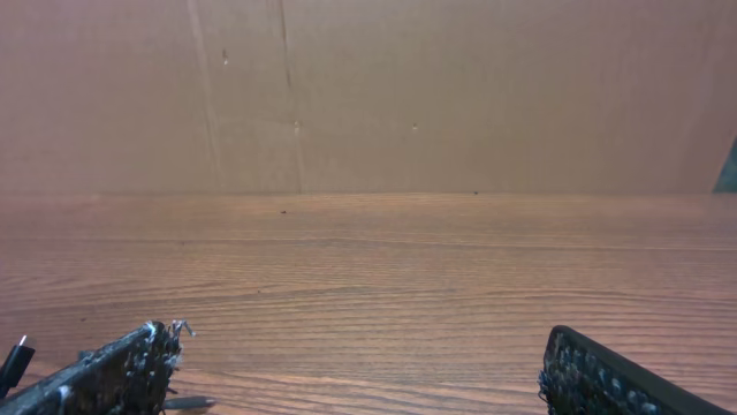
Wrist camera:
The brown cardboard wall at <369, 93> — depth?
Roughly 0.575 m.
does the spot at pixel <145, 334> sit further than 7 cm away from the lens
yes
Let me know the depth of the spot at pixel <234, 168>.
It's about 0.649 m away.
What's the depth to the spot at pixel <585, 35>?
Roughly 0.512 m.
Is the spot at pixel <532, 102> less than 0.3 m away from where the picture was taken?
no
